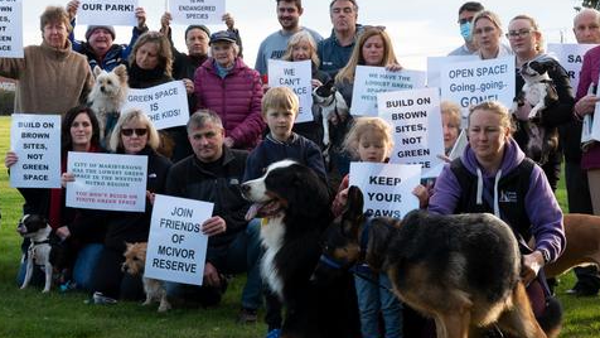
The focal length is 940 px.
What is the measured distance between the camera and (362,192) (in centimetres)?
623

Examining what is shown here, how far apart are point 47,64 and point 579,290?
554 centimetres

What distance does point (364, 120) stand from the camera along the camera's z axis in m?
6.64

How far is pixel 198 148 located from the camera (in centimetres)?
774

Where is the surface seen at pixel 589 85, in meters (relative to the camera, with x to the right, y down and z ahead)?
(2.22, -0.64, 7.28)

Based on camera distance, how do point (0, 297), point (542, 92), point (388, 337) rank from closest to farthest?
point (388, 337) < point (542, 92) < point (0, 297)

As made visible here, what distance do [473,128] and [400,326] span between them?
1.38m

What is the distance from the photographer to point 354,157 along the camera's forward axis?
680 centimetres

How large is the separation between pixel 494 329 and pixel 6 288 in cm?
491

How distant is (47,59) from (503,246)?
575 centimetres

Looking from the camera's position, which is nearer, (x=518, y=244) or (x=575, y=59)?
(x=518, y=244)

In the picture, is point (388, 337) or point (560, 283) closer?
point (388, 337)

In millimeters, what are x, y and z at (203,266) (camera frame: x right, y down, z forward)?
(-797, 807, 7754)

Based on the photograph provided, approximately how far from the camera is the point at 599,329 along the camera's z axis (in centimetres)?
705

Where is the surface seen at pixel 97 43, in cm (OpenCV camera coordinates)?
(-217, -135, 1001)

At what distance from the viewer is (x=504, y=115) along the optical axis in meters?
5.67

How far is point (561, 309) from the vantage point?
597 centimetres

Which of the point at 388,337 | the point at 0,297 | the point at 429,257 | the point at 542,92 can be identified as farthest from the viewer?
the point at 0,297

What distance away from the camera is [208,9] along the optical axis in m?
10.2

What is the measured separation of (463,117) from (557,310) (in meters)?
2.14

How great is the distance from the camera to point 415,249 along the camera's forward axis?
521cm

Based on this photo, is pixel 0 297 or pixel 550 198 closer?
pixel 550 198

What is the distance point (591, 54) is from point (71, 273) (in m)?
5.09
